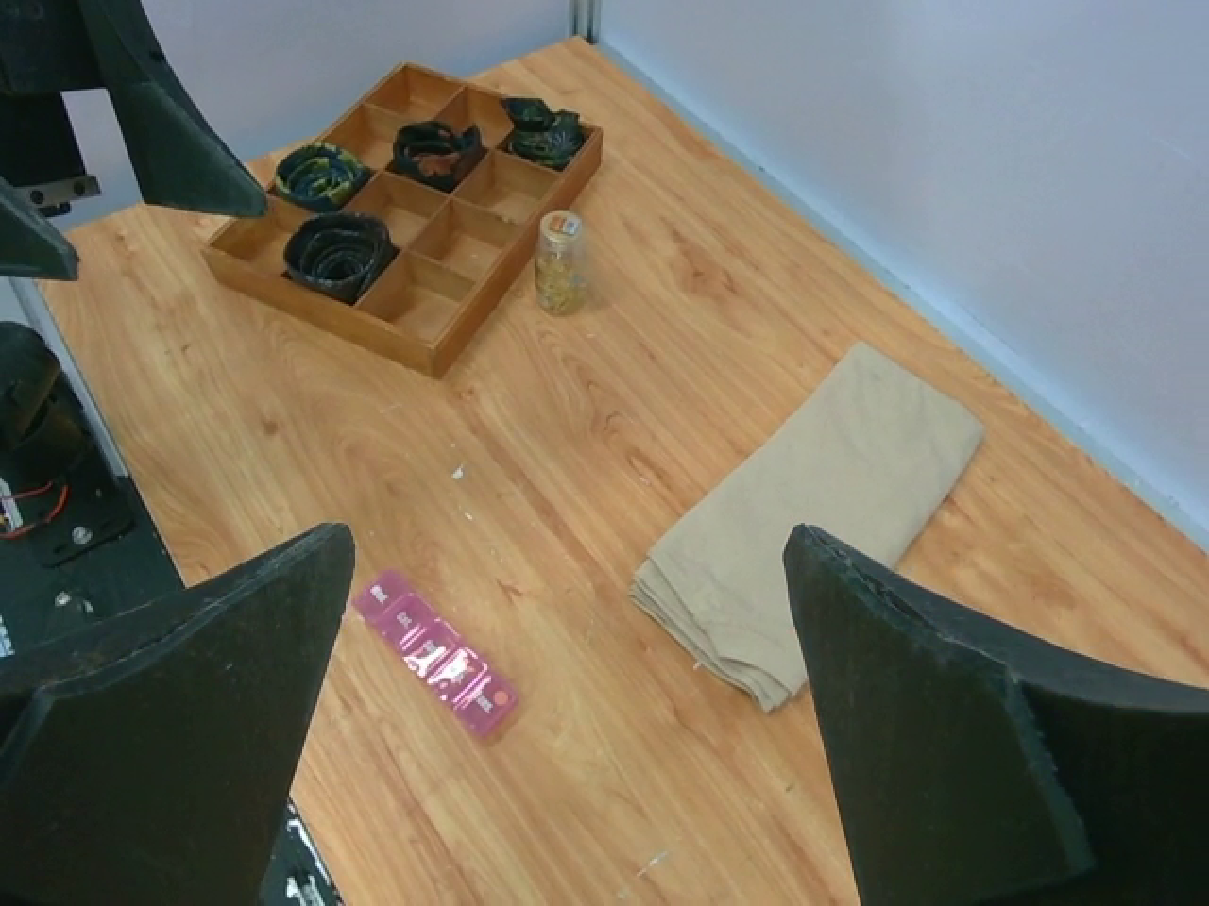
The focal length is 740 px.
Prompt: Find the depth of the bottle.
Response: It's about 672 mm away.

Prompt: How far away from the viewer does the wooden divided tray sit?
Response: About 767 mm.

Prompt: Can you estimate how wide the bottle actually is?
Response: 47 mm or so.

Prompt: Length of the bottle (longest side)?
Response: It comes to about 100 mm.

